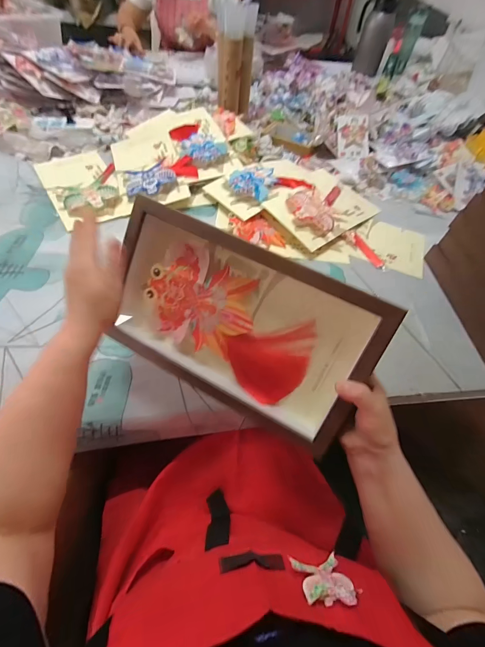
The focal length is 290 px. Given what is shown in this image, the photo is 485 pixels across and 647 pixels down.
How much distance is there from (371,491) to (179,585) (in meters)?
0.223

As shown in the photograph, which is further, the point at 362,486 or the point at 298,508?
the point at 298,508

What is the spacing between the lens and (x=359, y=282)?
0.645 meters

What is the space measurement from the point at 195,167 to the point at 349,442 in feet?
2.510

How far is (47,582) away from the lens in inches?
9.97

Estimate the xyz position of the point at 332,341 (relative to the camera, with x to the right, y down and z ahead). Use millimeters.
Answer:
(111, 22, 356)

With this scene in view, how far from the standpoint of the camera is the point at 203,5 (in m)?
1.430

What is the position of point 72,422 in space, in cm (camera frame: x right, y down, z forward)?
(-18.1, 10.6, 31.0)

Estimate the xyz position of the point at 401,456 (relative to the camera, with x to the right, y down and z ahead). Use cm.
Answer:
(17.9, 14.9, 32.7)

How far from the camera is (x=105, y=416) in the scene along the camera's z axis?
0.450 metres

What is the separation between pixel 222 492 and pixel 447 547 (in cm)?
32.3

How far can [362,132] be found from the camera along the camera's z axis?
99.9 cm

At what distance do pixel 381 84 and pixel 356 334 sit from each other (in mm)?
1461

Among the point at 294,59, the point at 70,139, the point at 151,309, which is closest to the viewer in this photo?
the point at 151,309

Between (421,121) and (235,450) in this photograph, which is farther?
(421,121)

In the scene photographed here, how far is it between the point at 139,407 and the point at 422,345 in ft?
1.756

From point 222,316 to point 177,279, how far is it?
79mm

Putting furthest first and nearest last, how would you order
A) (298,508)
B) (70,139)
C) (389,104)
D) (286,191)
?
(389,104) → (70,139) → (286,191) → (298,508)

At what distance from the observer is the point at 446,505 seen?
3.500 ft

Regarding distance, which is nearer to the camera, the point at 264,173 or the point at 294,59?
the point at 264,173

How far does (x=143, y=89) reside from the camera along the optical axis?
41.47 inches

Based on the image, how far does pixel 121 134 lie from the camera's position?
905 millimetres

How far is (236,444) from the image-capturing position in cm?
51.0
